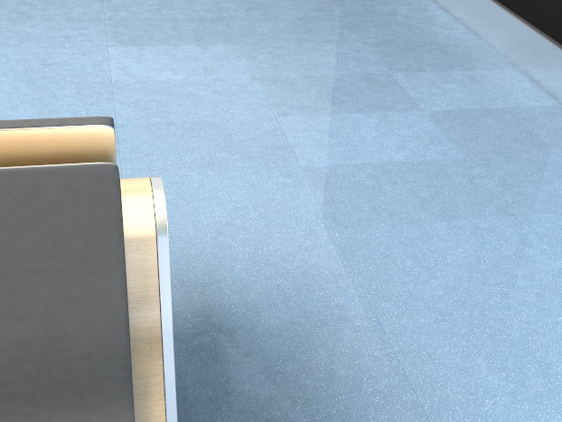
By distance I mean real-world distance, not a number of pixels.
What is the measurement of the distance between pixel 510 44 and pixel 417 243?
2.14 metres

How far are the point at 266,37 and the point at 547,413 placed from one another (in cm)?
306

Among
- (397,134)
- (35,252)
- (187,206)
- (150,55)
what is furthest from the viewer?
(150,55)

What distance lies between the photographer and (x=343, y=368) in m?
2.32

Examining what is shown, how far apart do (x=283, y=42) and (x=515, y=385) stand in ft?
9.33

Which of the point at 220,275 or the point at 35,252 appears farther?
the point at 220,275

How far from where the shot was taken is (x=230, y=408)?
2158 millimetres

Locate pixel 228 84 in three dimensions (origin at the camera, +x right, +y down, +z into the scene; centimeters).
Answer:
(-27, -64, 407)

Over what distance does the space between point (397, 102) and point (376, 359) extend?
6.31ft

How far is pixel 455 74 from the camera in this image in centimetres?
437

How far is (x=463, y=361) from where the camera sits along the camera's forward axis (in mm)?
2374

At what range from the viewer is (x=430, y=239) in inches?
116

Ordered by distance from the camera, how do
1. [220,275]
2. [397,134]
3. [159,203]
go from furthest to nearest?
[397,134] → [220,275] → [159,203]

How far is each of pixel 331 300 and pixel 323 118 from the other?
4.57ft

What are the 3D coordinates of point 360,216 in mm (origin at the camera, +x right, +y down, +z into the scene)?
(300, 20, 3042)

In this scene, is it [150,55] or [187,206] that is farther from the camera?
[150,55]

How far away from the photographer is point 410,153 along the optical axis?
11.6 feet

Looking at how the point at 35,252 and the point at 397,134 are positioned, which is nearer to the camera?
the point at 35,252

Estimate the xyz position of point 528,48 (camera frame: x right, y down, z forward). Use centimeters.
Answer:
(136, -89, 439)

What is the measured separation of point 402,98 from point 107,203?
281cm

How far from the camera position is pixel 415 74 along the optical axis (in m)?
4.33

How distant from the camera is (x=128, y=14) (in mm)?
4926

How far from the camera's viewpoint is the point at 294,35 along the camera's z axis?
187 inches
